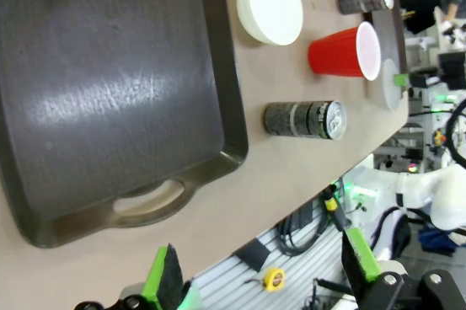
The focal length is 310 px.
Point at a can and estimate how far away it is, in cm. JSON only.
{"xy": [322, 120], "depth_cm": 37.6}
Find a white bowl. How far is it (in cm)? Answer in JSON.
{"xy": [269, 3], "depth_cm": 38.5}
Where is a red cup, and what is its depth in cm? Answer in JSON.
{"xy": [350, 53], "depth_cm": 45.5}
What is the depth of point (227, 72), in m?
0.375
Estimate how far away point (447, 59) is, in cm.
52.7
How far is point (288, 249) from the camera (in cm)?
73.2
